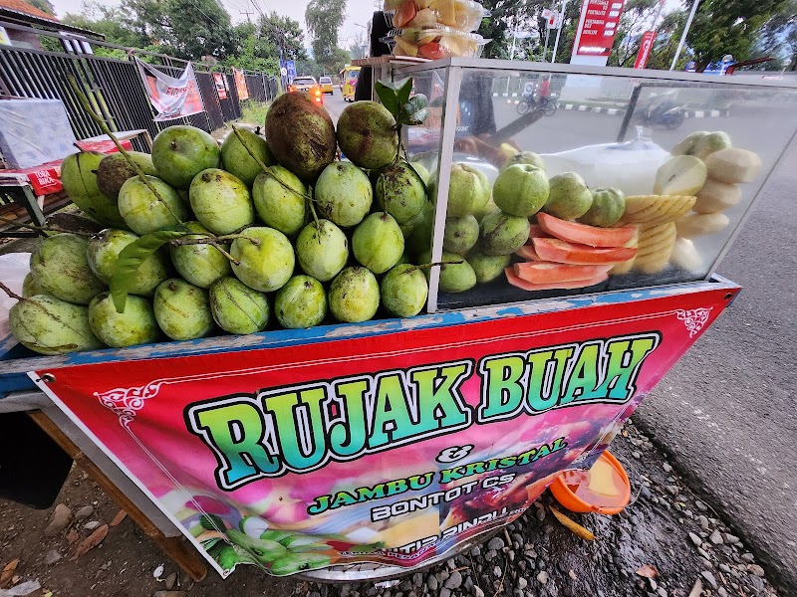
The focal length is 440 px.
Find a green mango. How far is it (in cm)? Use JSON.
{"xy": [89, 188], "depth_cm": 51.5}
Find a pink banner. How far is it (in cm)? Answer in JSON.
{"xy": [380, 430], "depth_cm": 57.4}
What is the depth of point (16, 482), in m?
0.581
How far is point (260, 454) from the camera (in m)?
0.550
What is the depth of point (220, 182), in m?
0.465
